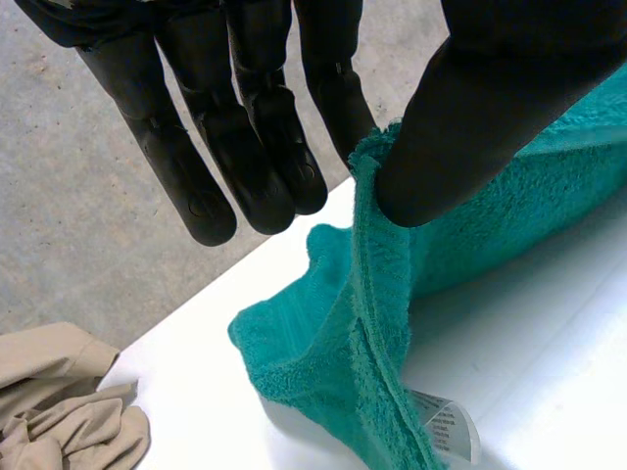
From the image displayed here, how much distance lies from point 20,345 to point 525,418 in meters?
0.455

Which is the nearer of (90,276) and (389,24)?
(90,276)

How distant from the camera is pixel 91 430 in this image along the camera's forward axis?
1.107 feet

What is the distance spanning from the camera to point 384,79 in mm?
765

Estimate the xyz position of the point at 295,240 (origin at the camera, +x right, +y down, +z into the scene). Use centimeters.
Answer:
(-3.1, 0.3, 62.3)

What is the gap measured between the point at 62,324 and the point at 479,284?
45.7cm

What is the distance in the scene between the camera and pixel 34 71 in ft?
1.833

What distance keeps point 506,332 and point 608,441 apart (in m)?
0.078

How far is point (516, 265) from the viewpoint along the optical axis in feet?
0.910

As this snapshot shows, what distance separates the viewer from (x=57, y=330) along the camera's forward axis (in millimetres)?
435

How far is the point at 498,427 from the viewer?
18.5cm

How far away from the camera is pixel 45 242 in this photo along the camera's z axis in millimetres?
596

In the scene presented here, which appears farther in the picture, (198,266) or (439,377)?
(198,266)

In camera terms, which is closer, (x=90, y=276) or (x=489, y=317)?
(x=489, y=317)

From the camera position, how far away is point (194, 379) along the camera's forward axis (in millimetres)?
408

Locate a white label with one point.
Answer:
(447, 425)

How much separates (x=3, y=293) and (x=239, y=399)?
48.5cm

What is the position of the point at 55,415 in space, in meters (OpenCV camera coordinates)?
(-0.246, 0.169, 0.362)
